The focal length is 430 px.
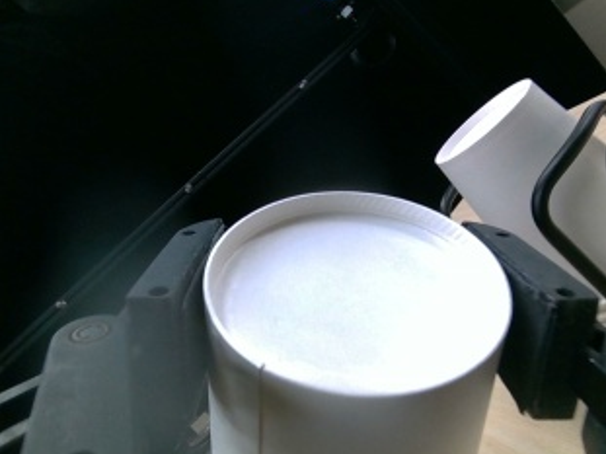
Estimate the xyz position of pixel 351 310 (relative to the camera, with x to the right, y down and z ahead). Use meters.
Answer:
(0.009, 0.016, 0.079)

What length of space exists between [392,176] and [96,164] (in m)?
0.922

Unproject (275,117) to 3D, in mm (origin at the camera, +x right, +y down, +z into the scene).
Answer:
(-86, -346, 1342)

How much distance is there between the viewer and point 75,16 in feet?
3.942

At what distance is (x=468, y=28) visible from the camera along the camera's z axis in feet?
4.360

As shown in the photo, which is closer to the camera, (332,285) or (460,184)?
(332,285)

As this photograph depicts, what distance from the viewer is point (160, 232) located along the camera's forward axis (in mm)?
1176

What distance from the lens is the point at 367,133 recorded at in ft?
4.745

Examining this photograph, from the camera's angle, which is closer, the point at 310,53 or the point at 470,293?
the point at 470,293

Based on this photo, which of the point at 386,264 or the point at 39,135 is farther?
the point at 39,135

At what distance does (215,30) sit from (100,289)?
2.815 ft

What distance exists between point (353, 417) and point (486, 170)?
0.147m

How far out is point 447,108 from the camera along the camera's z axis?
1465 millimetres

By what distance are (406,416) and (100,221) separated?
3.967 ft

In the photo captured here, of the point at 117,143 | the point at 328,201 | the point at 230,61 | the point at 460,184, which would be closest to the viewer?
the point at 328,201

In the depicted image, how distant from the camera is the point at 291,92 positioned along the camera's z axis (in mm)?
1370

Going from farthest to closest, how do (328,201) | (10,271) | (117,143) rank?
(117,143)
(10,271)
(328,201)

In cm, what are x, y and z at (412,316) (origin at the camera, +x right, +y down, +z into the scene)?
(2.0, 1.7, 7.8)

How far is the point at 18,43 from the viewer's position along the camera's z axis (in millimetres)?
1141

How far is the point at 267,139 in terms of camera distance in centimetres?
133.3

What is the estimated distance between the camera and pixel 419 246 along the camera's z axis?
9.4 cm

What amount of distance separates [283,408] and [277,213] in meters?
0.047

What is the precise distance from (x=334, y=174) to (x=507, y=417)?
3.840 ft
